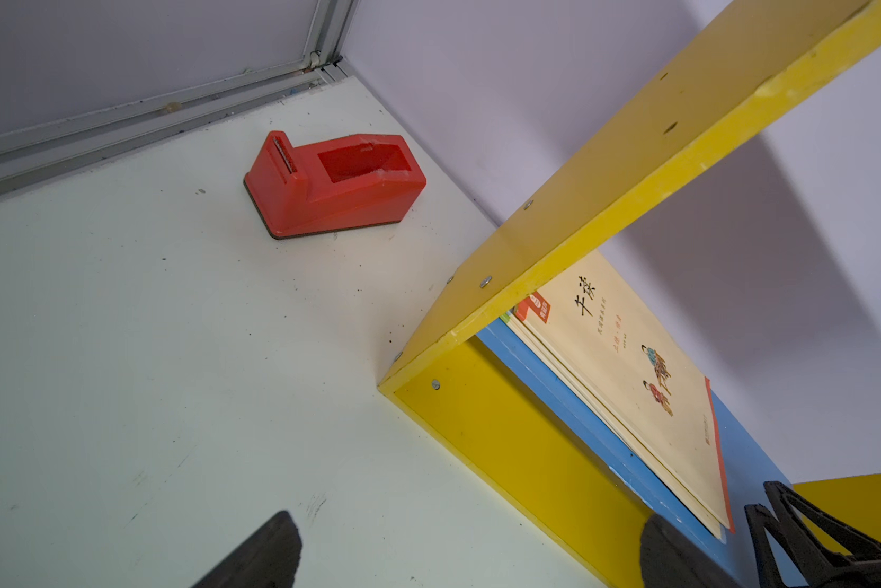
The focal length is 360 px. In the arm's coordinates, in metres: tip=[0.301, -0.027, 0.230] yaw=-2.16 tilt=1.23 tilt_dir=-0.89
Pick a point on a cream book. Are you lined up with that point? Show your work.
Cream book: pixel (588, 325)
Going straight down, the gripper lands at: (256, 579)
Offset right in the picture ≈ 0.154 m
Offset up in the picture ≈ 0.158 m
Picture right, in the arm's axes = (cos(yaw), sin(yaw)) = (cos(-2.16), sin(-2.16)) = (-0.556, -0.831)
Picture up, in the arm's axes = (-sin(yaw), cos(yaw)) = (0.831, -0.556)
Move = offset right · picture right + offset up · picture up = 0.154 · (-0.556, -0.831) + 0.158 · (0.831, -0.556) = (0.046, -0.216) m
Goal = tip + move = (0.301, -0.027) + (0.046, -0.216) = (0.347, -0.243) m
Length of the move = √(0.046² + (-0.216)²) = 0.221 m
Lined up (within 0.02 m)? 0.221 ≥ 0.02, so no
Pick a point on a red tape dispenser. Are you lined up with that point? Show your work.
Red tape dispenser: pixel (348, 182)
Going straight down, the gripper lands at: (256, 579)
Offset right in the picture ≈ -0.036 m (measured parallel to the ground, though from here the point appears right of the landing spot)
Offset up in the picture ≈ 0.271 m
Picture right, in the arm's axes = (cos(yaw), sin(yaw)) = (cos(-2.16), sin(-2.16)) = (-0.556, -0.831)
Picture up, in the arm's axes = (-sin(yaw), cos(yaw)) = (0.831, -0.556)
Move = offset right · picture right + offset up · picture up = -0.036 · (-0.556, -0.831) + 0.271 · (0.831, -0.556) = (0.245, -0.121) m
Goal = tip + move = (0.301, -0.027) + (0.245, -0.121) = (0.546, -0.148) m
Length of the move = √(0.245² + (-0.121)²) = 0.273 m
Lined up (within 0.02 m)? 0.273 ≥ 0.02, so no
